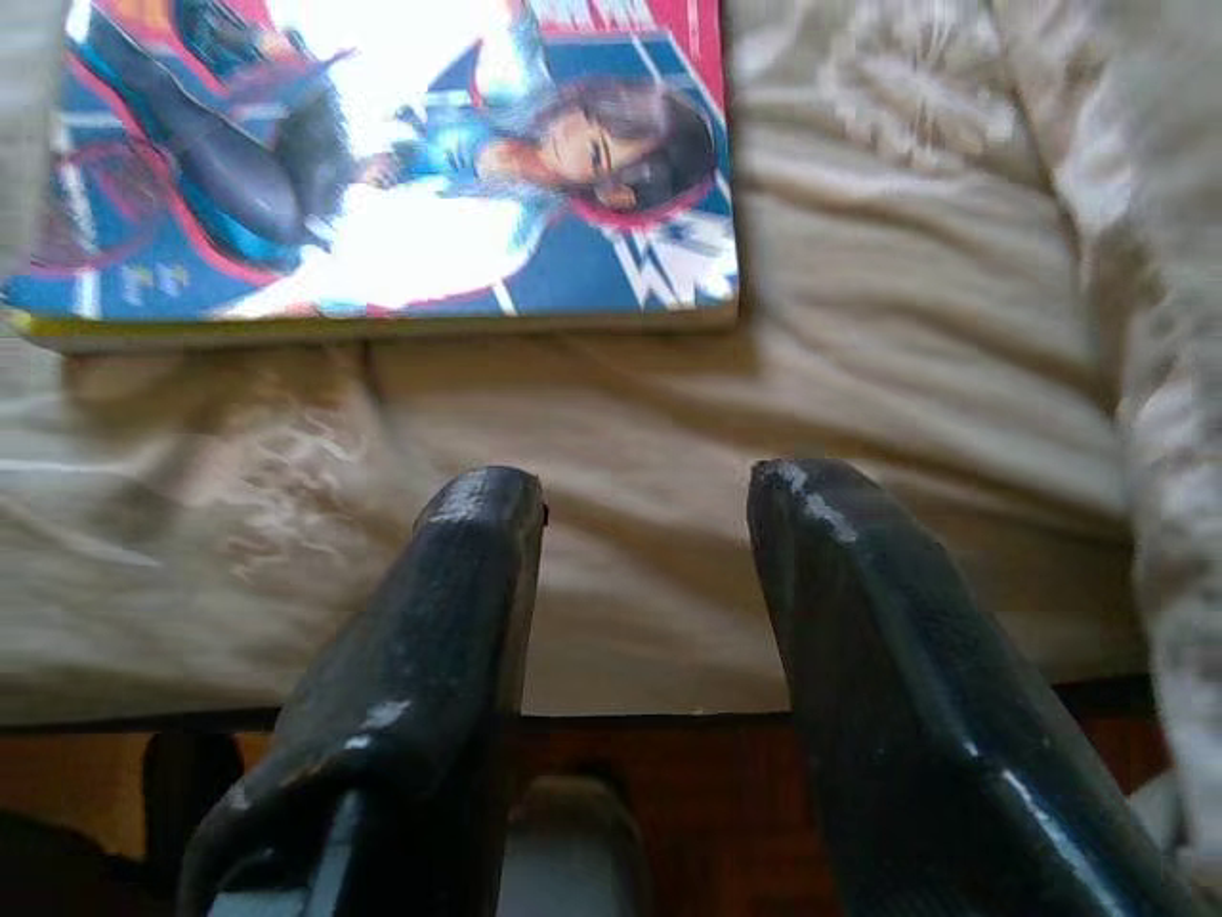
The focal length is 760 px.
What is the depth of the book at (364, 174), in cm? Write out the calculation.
True span ≈ 20.4 cm
Edges: (50, 174), (730, 174)
Span in pixels = 730 − 50 = 680 px
Distance from the camera = focal length × true span / span in pixels = 760 × 20.4 / 680 = 22.8 cm
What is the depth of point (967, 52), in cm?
22.8
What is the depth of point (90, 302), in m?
0.214
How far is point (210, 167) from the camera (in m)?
0.227
